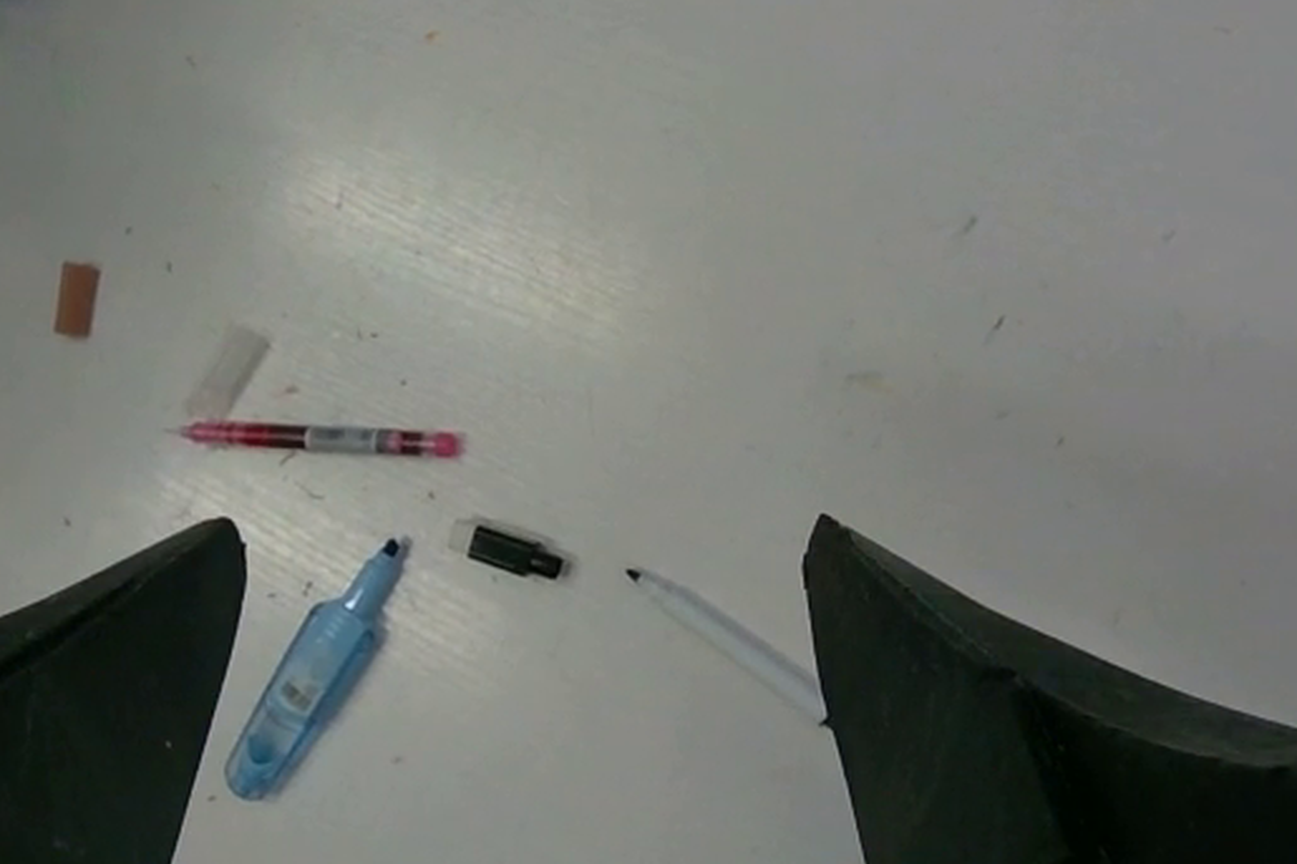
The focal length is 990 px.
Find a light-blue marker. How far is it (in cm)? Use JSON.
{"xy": [336, 643], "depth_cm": 37.3}
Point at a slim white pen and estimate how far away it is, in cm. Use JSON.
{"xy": [739, 643], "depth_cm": 34.8}
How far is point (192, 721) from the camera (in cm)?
13.1
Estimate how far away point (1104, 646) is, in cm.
32.2
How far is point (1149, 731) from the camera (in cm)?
7.2
